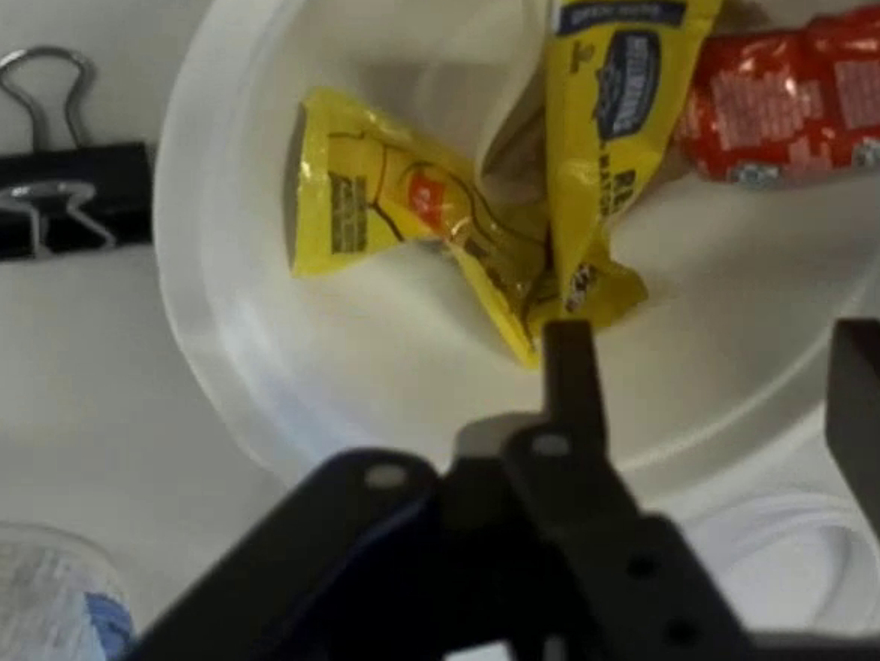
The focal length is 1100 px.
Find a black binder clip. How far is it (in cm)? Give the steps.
Position in the image: (57, 199)
Endpoints: (56, 47), (56, 255)
Apparent span = 255 - 47 = 208 px
Real span ≈ 4.0 cm
Distance = focal length * real span / apparent span = 1100 * 4.0 / 208 = 21.2 cm
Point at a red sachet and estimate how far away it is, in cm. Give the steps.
Position in the image: (825, 94)
Endpoints: (808, 23), (837, 172)
Apparent span = sqrt((837 - 808)^2 + (172 - 23)^2) = 152 px
Real span ≈ 3.0 cm
Distance = focal length * real span / apparent span = 1100 * 3.0 / 152 = 21.7 cm
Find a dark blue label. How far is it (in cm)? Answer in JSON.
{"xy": [617, 107], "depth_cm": 19.8}
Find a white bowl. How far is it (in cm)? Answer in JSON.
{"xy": [200, 211], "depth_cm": 16.7}
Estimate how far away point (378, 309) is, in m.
0.232
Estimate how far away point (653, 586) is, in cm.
9.4
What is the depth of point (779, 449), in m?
0.239
